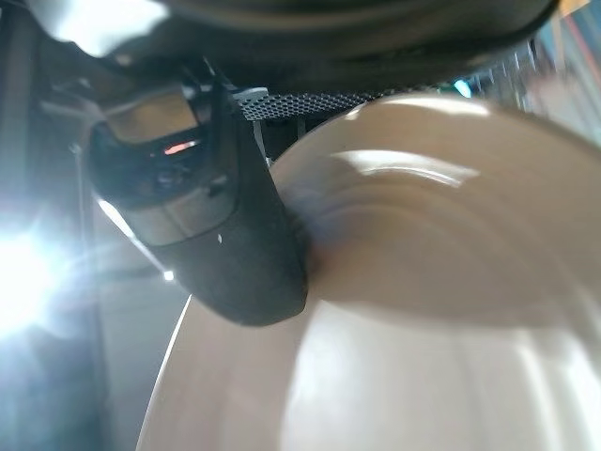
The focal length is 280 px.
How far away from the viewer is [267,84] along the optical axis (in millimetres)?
88

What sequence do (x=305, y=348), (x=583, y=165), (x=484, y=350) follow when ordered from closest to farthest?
(x=583, y=165), (x=484, y=350), (x=305, y=348)

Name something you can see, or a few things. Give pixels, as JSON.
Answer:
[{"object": "white plate", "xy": [423, 283]}]

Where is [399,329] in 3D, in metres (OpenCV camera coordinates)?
(0.038, 0.036, 0.110)

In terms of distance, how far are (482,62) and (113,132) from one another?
88mm

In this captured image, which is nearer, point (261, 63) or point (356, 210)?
point (261, 63)

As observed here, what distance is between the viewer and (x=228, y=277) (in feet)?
0.339

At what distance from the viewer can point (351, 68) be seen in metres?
0.090

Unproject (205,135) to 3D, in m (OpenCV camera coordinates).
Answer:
(-0.024, -0.026, 0.073)

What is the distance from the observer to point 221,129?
7.5 cm

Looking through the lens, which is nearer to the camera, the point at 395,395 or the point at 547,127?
the point at 547,127

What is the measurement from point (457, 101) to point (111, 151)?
9.2 cm

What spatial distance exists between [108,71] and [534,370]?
12.9cm

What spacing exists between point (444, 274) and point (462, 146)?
0.142ft

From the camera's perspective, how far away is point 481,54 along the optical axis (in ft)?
0.195

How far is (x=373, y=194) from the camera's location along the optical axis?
0.107 metres

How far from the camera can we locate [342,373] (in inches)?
4.82

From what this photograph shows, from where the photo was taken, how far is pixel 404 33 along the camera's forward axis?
64mm
